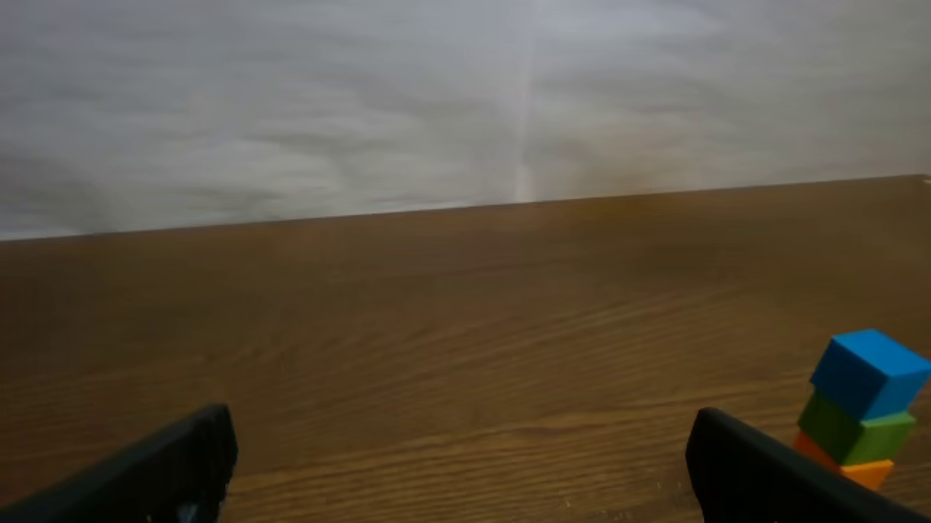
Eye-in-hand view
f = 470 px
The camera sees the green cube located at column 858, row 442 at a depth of 21 centimeters.
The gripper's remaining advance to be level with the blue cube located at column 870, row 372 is 10 centimeters.
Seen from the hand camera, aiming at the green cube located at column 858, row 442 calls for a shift down.
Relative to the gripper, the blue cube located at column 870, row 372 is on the right.
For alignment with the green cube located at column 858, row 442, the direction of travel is right.
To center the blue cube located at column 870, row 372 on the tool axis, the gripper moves 18 centimeters to the right and 6 centimeters down.
